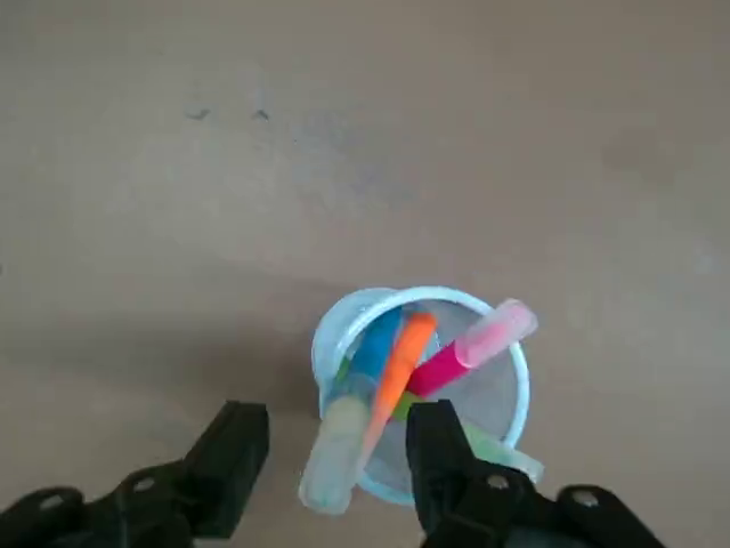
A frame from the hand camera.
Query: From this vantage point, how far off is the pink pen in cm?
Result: It's about 18.9 cm away.
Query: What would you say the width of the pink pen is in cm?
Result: Around 1.6 cm, I'd say.
